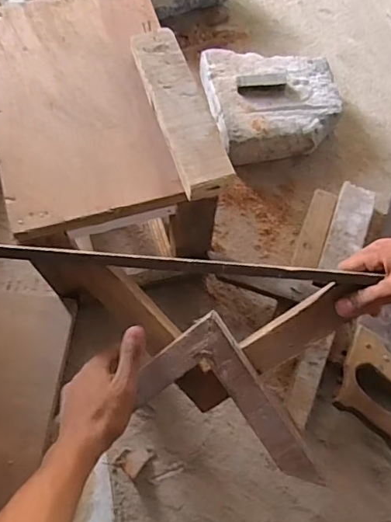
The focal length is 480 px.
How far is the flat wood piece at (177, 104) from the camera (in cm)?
54.0
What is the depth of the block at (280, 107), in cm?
78.9
